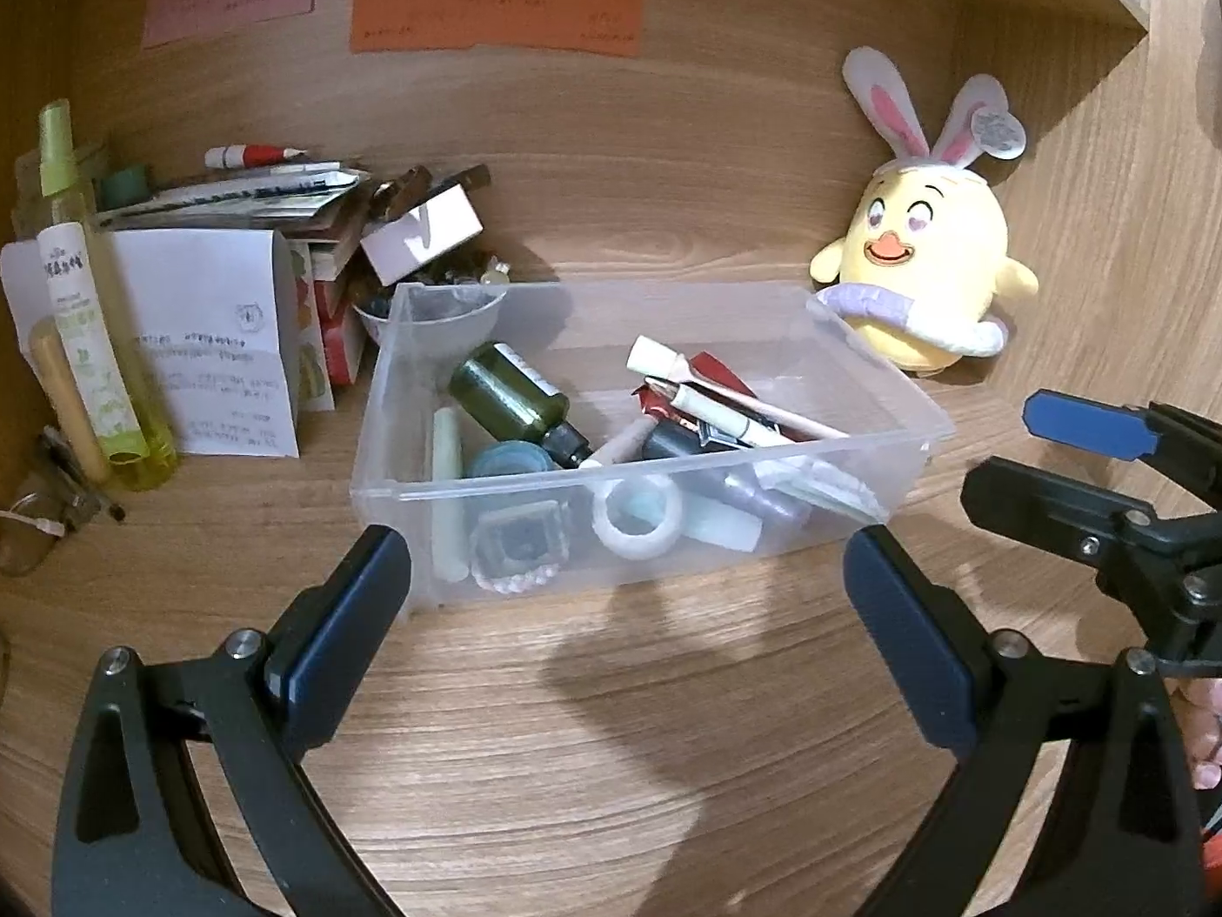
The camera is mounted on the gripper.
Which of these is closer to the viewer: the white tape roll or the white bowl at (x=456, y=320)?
The white tape roll.
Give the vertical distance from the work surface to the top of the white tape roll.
Approximately 2.7 inches.
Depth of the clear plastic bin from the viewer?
Approximately 7.0 inches.
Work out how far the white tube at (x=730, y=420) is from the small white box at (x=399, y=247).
Approximately 8.6 inches.
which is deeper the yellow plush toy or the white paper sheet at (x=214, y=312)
The yellow plush toy.
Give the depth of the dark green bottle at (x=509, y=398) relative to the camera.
Approximately 10.1 inches.
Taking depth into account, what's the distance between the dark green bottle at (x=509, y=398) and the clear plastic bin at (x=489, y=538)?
Approximately 3.6 inches.
